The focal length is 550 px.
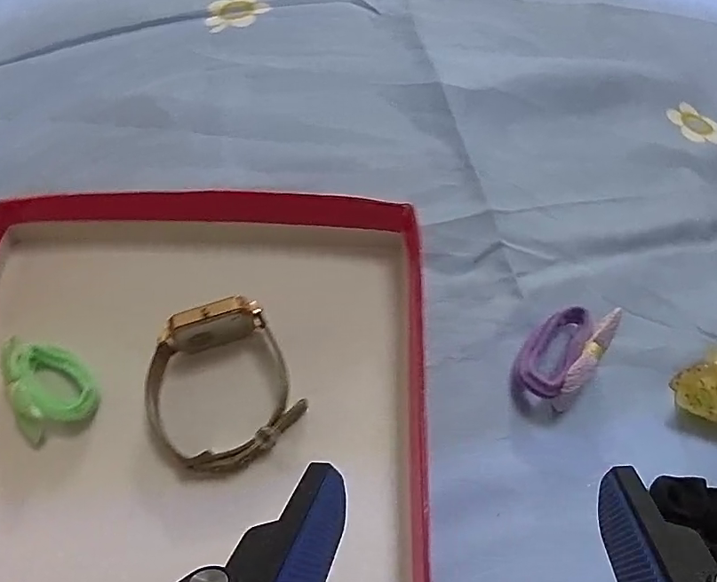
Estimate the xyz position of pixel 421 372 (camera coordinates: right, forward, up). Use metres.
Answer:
(0.021, 0.183, -0.027)

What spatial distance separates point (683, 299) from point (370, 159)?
0.563 ft

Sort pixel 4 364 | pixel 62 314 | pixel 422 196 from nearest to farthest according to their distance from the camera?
pixel 4 364
pixel 62 314
pixel 422 196

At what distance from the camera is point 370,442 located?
195 mm

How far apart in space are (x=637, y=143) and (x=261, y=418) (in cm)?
26.3

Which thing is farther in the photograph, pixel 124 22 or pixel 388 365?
pixel 124 22

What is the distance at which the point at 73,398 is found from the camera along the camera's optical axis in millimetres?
199

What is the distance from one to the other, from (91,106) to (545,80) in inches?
11.00

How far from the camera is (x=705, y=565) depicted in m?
0.068

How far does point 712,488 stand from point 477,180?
0.590 feet

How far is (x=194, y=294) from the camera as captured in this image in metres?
0.228

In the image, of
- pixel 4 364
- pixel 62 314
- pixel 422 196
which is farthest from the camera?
pixel 422 196

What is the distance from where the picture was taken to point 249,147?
0.274 metres

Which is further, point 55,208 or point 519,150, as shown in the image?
point 519,150

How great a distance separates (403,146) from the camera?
0.275 meters

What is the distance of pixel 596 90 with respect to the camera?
315mm

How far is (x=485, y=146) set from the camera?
0.912ft

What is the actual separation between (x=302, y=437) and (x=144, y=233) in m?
0.121

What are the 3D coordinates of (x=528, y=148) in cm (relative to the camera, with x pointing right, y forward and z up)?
(8.9, 28.0, 7.9)

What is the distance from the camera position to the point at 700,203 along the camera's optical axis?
0.272 m

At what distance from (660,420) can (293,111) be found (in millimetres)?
240

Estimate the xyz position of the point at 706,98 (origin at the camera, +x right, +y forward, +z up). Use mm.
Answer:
(250, 332, 152)

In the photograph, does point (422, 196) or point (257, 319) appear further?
point (422, 196)
